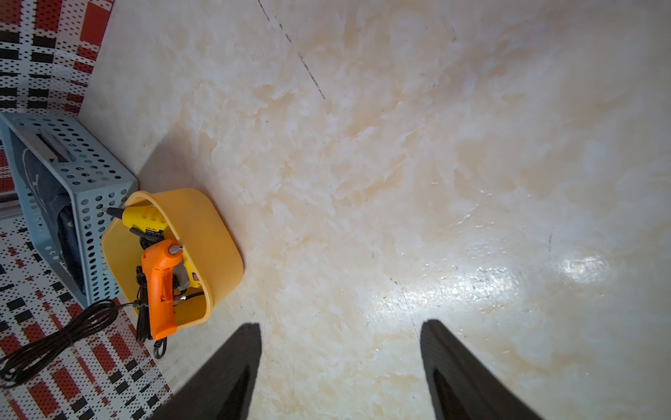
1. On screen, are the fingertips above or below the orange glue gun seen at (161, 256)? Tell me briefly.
In the shot, the fingertips are below the orange glue gun seen at (161, 256).
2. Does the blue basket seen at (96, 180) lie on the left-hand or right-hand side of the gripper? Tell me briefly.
left
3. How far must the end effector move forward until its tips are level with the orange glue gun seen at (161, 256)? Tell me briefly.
Around 6.3 inches forward.
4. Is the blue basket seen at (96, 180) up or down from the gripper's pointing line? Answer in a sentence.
Go down.
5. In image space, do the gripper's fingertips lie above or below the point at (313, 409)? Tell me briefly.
The gripper's fingertips appear above the point at (313, 409) in the photo.
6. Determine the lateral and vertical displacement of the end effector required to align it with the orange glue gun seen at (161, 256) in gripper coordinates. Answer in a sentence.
Move 8.2 inches left and 3.3 inches down.
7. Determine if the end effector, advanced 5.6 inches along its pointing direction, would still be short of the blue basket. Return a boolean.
True
